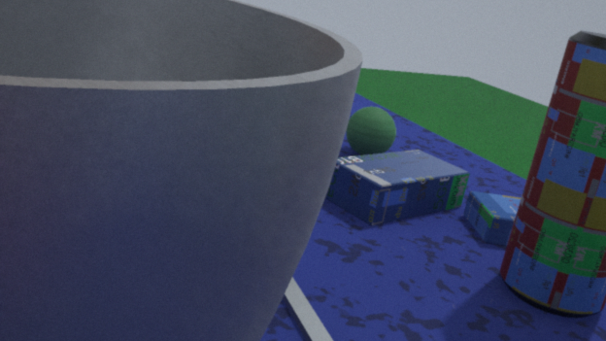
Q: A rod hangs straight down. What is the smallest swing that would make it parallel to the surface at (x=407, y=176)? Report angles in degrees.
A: ~89°.
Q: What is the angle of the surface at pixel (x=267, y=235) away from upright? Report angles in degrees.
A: ~5°.
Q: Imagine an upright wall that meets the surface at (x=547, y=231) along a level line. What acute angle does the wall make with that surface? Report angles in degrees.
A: ~0°.
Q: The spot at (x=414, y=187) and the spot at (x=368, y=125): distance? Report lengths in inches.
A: ~4.2 inches.
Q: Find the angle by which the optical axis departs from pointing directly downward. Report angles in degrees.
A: ~71°.
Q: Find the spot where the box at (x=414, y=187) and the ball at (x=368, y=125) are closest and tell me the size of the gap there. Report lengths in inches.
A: ~1.5 inches.
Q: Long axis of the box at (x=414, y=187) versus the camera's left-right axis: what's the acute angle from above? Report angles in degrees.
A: ~40°.
